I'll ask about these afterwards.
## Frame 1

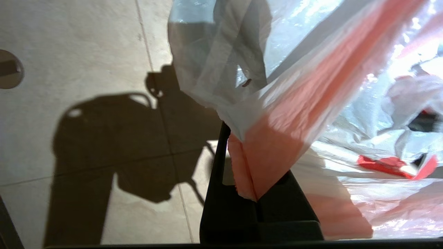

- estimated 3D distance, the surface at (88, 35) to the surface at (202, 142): 9 in
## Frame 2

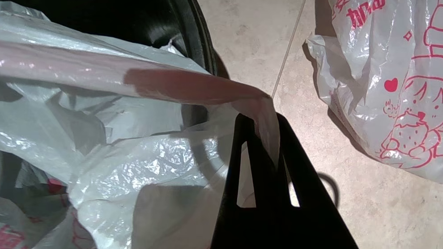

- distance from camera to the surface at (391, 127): 12 in
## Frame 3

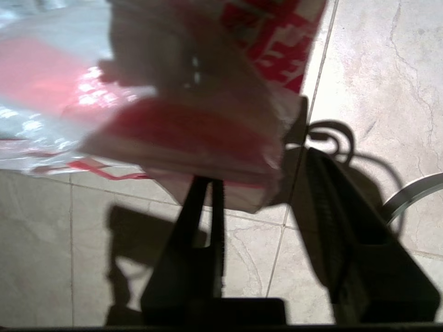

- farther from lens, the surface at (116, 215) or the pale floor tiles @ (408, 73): The surface at (116, 215)
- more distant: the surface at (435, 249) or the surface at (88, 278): The surface at (88, 278)
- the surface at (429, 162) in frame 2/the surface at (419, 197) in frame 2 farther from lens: The surface at (419, 197) in frame 2
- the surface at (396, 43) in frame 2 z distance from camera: 11 in
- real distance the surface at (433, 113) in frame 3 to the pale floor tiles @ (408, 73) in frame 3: 2 in
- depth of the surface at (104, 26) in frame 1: 13 in
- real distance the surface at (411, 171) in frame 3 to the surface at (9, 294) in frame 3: 25 in
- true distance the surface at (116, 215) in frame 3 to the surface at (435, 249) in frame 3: 18 in
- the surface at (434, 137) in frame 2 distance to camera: 12 in
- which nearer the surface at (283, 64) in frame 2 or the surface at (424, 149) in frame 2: The surface at (424, 149) in frame 2
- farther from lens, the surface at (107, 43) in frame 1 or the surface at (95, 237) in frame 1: The surface at (95, 237) in frame 1
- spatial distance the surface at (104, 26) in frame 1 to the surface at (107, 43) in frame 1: 1 in
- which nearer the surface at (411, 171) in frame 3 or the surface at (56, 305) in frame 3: The surface at (411, 171) in frame 3
